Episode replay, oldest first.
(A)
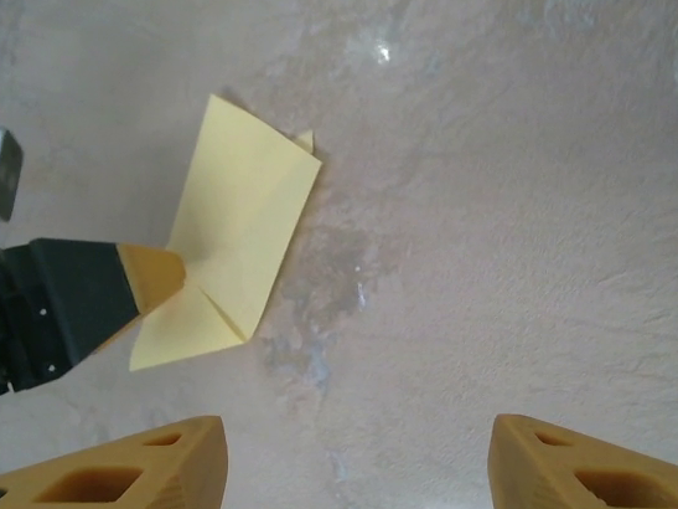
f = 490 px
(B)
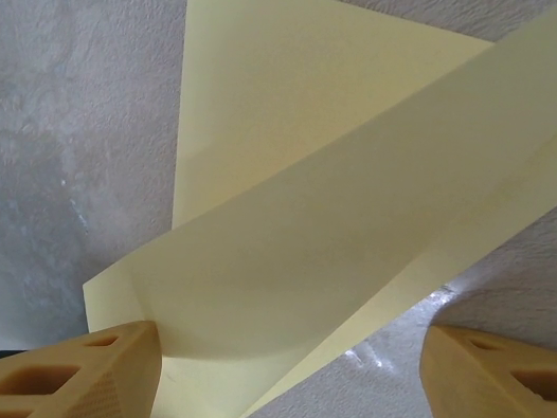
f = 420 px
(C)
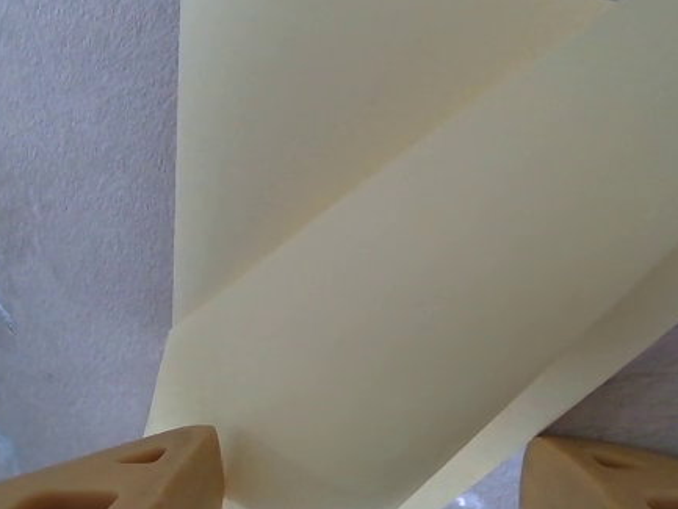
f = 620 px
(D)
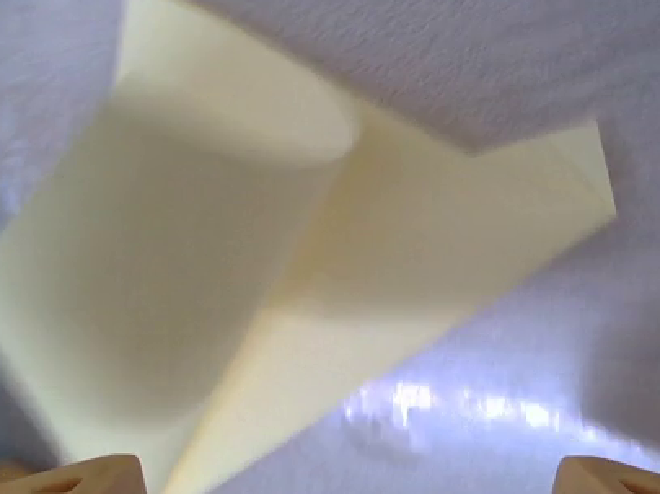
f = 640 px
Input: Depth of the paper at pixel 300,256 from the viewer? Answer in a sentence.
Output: By my estimate, the paper at pixel 300,256 is 114 mm from the camera.
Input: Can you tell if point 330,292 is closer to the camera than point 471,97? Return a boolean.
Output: False
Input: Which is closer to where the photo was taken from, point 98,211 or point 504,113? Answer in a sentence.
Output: Of point 98,211 and point 504,113, the camera is closer to point 504,113.
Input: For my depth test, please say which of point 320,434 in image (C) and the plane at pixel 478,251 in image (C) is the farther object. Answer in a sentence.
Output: Of point 320,434 in image (C) and the plane at pixel 478,251 in image (C), the more distant from the viewpoint is point 320,434 in image (C).
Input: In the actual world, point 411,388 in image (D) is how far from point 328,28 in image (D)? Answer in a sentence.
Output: The Euclidean distance from point 411,388 in image (D) to point 328,28 in image (D) measures 63 mm.
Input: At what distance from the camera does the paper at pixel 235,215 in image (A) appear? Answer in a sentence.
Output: The camera's distance to the paper at pixel 235,215 in image (A) comes out to 271 mm.
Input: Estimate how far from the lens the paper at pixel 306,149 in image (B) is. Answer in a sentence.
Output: The distance between the lens and the paper at pixel 306,149 in image (B) is 85 mm.
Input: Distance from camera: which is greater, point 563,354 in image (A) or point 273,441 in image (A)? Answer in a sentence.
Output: Between point 273,441 in image (A) and point 563,354 in image (A), the one that lies farther from the camera is point 273,441 in image (A).
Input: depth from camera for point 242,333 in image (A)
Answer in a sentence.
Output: The photo places point 242,333 in image (A) at a depth of 264 mm.
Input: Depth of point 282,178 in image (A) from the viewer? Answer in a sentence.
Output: Point 282,178 in image (A) has a depth from the camera of 247 mm.
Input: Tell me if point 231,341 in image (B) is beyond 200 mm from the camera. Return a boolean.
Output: False
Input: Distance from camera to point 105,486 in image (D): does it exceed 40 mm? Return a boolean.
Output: True
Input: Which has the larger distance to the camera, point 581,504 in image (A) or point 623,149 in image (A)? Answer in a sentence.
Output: From the camera's viewpoint, the farther of point 581,504 in image (A) and point 623,149 in image (A) is point 623,149 in image (A).
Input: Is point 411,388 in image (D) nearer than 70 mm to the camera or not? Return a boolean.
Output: False
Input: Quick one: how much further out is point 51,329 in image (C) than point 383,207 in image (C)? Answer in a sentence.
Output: The offset in depth of point 51,329 in image (C) relative to point 383,207 in image (C) is 48 mm.
